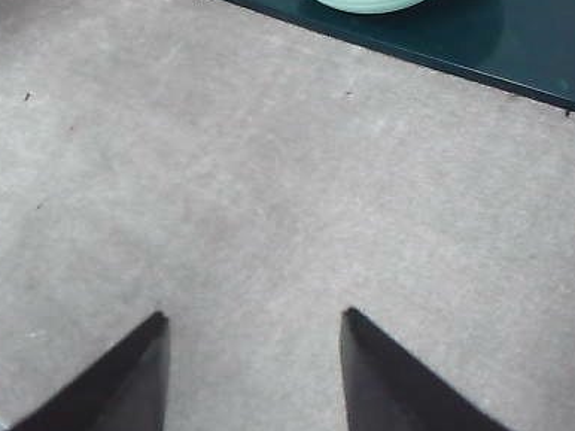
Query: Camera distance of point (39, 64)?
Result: 40.5cm
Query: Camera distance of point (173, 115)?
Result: 36.7cm
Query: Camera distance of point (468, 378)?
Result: 28.5cm
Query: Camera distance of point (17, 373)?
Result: 33.3cm
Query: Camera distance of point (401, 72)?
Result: 34.4cm
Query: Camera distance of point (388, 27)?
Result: 35.1cm
